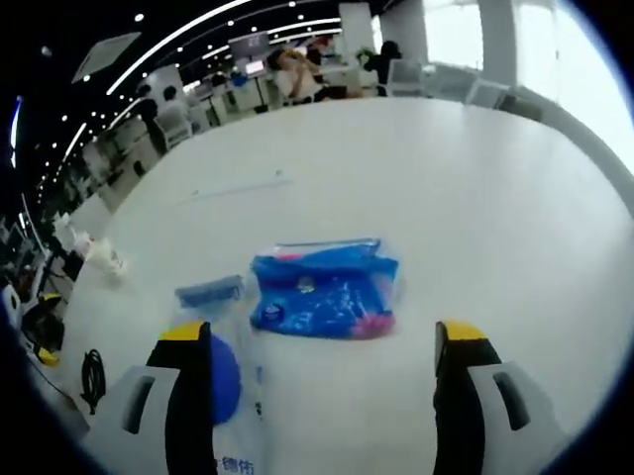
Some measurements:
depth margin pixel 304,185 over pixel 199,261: 7.6 cm
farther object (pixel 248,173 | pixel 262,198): pixel 248,173
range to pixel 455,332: 7.8 cm
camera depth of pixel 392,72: 161.9 cm
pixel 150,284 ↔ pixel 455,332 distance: 37.4 cm
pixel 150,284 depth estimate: 24.2 cm
